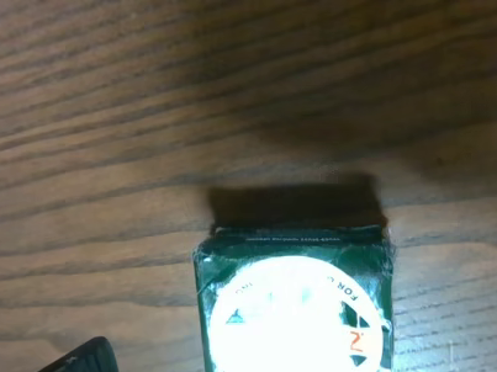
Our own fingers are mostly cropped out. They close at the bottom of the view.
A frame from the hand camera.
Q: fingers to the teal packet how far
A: Roughly 3.0 centimeters.
